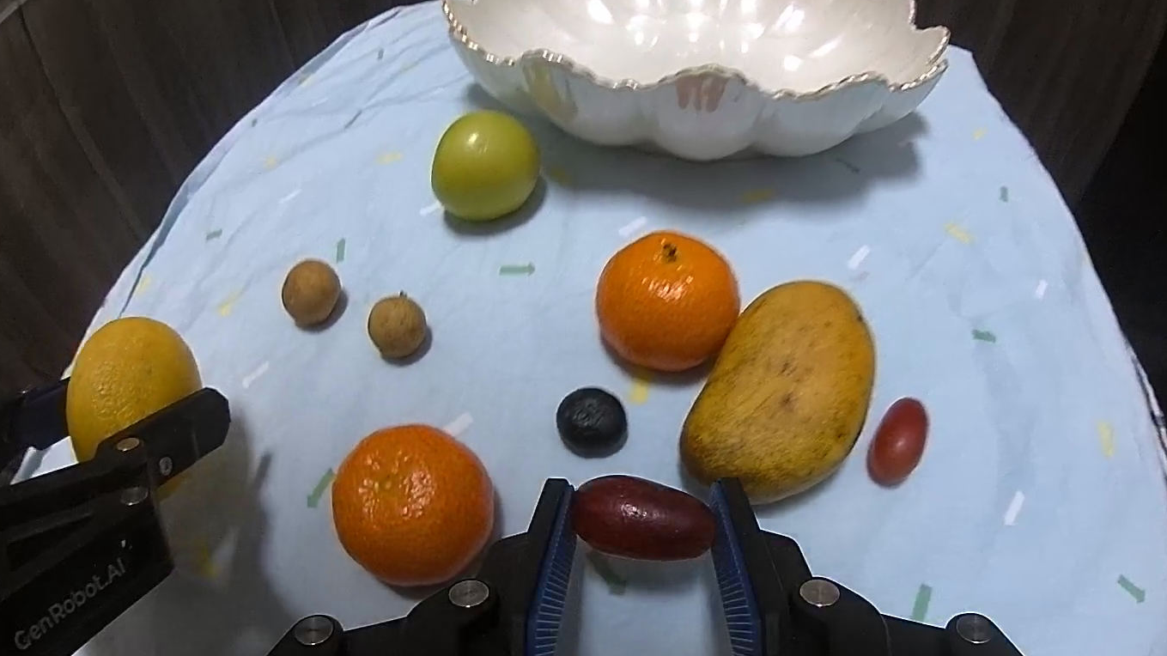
Q: Is the green apple or the dark berry the larger object in real life?
A: the green apple
Q: The white scalloped bowl near <694, 103> is the destination. Which way should the green apple be pushed: left or right?
A: right
Q: Given that the small dark red oblong fruit near <642, 519> won't move, must the blue cloth near <1019, 296> go left or right to reach it?
A: left
Q: Camera-relative depth: does the green apple move closer or farther to get to the small dark red oblong fruit near <642, 519>?
A: closer
Q: To land on the small dark red oblong fruit near <642, 519>, should the blue cloth near <1019, 296> move up or down on screen?
A: down
